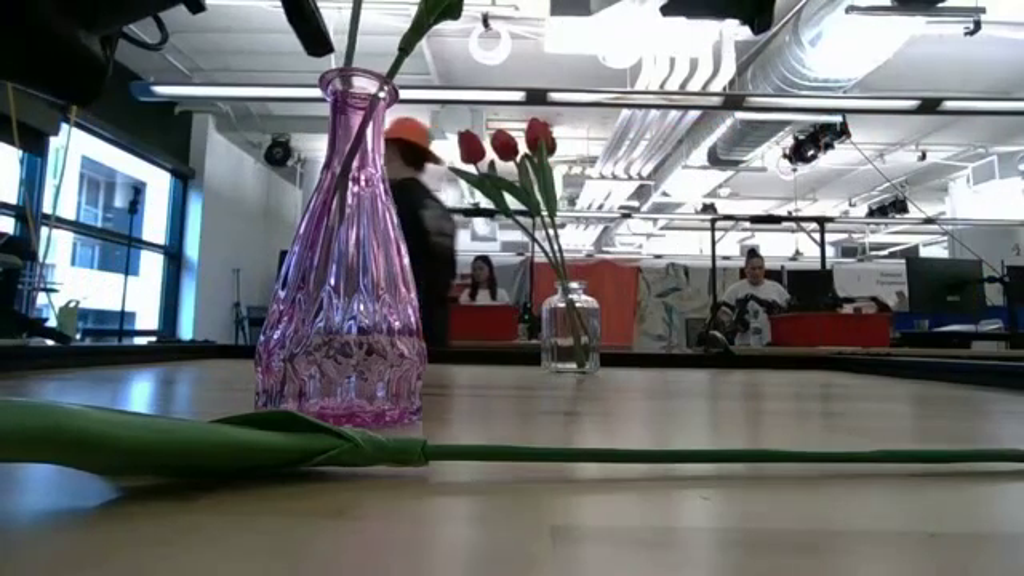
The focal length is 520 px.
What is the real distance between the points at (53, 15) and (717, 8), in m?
0.489
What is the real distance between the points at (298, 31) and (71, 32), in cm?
12.8
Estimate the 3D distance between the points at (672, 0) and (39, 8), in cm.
46.8
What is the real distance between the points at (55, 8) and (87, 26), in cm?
2.4
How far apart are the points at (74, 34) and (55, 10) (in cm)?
1.3
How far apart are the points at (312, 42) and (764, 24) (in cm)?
40.5
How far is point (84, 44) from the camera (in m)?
0.301
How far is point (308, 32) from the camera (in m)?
0.367
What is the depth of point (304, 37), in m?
0.371
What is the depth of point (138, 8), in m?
0.314
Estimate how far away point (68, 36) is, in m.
0.292
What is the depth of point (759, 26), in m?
0.493
